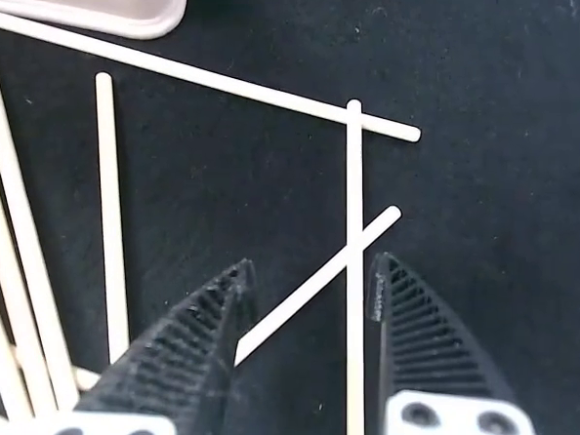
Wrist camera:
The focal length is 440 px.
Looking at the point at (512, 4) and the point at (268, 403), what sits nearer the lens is the point at (268, 403).
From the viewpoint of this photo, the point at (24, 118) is 16.6 centimeters away.
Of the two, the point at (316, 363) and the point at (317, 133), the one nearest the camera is the point at (316, 363).
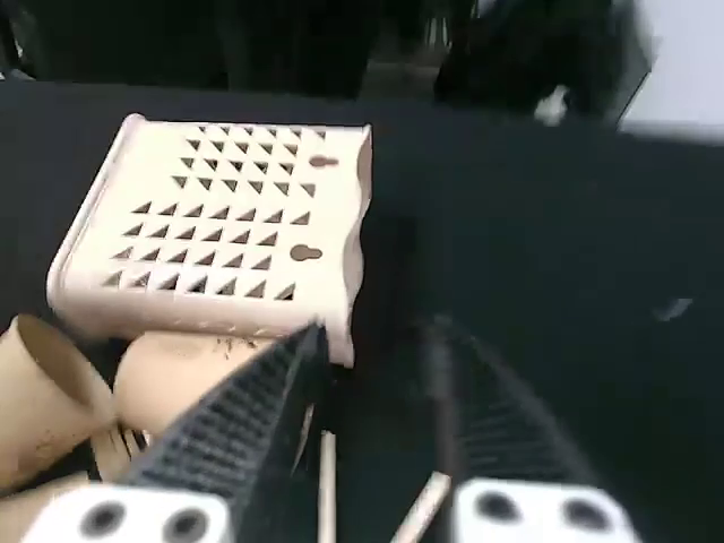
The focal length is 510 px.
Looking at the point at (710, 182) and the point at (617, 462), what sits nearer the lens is the point at (617, 462).
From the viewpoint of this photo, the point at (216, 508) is 7.6 centimeters away.
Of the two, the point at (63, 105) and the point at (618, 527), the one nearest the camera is the point at (618, 527).
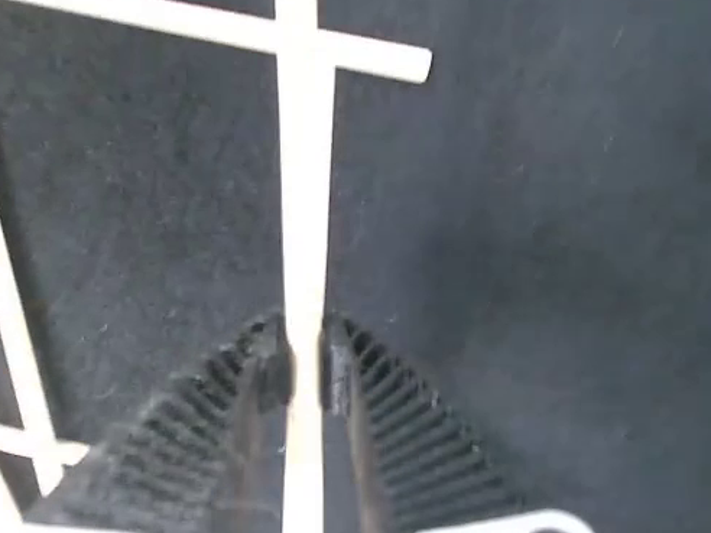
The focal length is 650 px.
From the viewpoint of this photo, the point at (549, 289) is 18.9 centimeters away.
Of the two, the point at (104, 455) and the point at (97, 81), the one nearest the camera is the point at (104, 455).
